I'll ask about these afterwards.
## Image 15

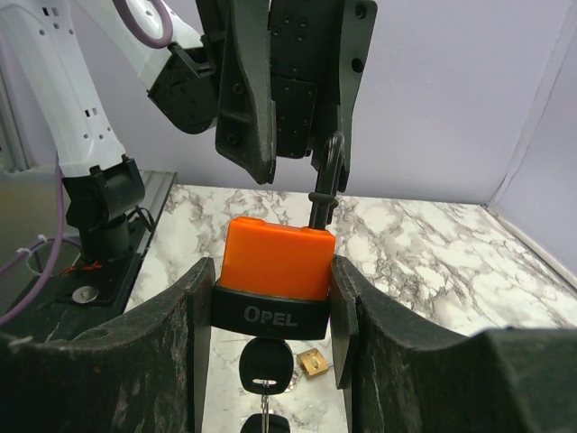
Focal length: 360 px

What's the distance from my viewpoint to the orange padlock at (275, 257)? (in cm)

13.2 cm

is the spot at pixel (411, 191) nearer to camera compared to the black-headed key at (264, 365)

No

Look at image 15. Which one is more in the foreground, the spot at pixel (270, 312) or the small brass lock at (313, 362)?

The spot at pixel (270, 312)

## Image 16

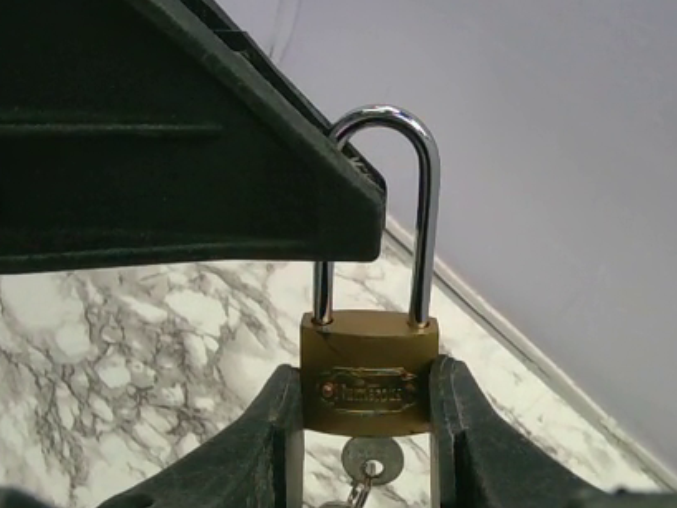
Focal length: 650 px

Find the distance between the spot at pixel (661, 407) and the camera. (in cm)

60.2 cm

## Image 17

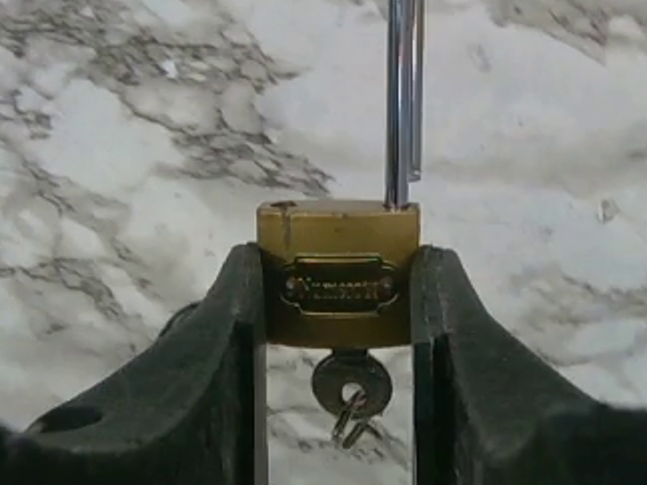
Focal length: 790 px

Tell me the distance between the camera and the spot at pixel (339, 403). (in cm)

15.5 cm

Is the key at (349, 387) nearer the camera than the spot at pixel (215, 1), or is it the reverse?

The key at (349, 387)

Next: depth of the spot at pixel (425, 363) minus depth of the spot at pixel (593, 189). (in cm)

-18.4 cm

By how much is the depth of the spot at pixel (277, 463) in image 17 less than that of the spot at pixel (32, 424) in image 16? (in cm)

16.5 cm

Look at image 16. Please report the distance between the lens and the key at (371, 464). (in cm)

14.8 cm

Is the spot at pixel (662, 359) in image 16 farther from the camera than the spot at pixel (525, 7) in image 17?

Yes

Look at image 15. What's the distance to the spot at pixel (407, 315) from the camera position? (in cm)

8.4 cm

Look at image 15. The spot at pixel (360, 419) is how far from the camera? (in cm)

8.5 cm

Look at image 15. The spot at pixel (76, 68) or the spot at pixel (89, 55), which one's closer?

The spot at pixel (76, 68)

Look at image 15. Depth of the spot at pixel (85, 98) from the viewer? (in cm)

40.0 cm

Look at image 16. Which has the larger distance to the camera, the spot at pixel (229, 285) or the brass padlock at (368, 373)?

The spot at pixel (229, 285)

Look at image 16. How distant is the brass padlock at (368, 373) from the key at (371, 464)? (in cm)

2.4 cm

